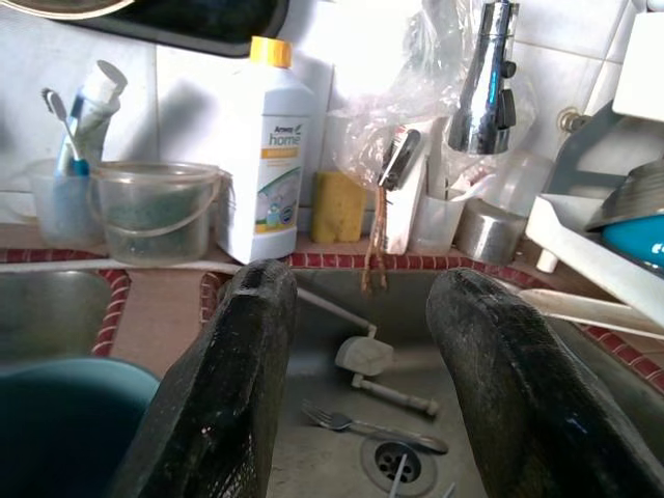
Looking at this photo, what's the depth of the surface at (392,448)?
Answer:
Somewhere near 470 mm.
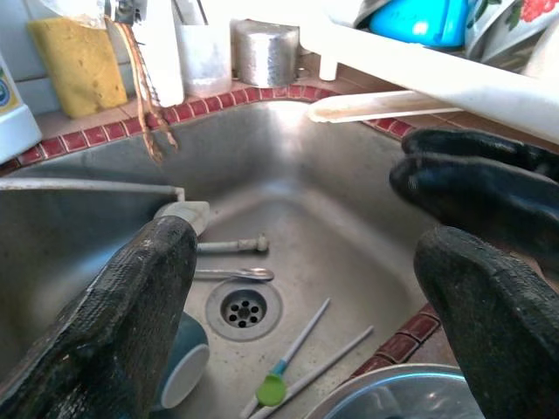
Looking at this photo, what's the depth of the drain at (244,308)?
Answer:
Somewhere near 395 mm.
